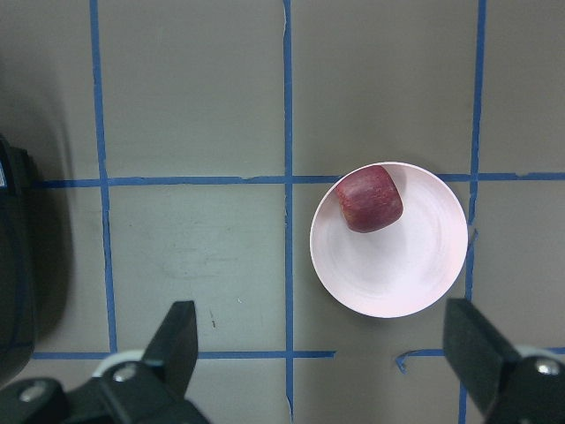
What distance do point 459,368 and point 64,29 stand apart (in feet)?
1.876

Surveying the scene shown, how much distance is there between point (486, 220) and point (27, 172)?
59.4 cm

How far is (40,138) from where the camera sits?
0.522 m

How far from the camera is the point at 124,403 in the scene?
0.088 meters

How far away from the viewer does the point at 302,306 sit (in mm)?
550

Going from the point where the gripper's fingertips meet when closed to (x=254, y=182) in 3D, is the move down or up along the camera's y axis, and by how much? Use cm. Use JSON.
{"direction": "up", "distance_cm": 7.5}

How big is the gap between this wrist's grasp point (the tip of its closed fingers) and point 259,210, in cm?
38.1

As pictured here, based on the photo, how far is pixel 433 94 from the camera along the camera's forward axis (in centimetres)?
51.8

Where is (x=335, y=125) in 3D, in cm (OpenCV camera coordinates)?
(5.8, -10.7, 52.2)

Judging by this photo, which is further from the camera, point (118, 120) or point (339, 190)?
point (118, 120)

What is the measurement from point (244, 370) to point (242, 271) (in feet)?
0.451

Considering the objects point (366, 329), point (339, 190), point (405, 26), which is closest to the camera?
point (339, 190)

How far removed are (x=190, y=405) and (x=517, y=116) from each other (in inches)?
22.07

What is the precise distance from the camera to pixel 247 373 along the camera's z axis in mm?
560

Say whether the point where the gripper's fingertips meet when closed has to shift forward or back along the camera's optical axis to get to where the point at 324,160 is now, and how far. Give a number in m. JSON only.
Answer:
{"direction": "forward", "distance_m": 0.368}

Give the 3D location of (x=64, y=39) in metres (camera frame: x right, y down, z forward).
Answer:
(-0.279, -0.212, 0.509)

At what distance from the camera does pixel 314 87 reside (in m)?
0.517

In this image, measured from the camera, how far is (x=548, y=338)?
21.90 inches

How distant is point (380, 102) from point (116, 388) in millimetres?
485

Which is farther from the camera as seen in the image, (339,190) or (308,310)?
(308,310)

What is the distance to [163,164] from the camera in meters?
0.527

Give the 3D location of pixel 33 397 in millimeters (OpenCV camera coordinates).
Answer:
(-57, 41, 91)

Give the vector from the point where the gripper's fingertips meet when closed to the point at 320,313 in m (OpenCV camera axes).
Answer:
(0.030, 0.098, 0.392)

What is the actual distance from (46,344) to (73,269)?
112mm

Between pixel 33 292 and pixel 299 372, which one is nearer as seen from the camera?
pixel 33 292

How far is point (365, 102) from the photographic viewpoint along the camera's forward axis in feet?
1.702

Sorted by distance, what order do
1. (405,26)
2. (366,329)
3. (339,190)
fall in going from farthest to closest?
(366,329) → (405,26) → (339,190)
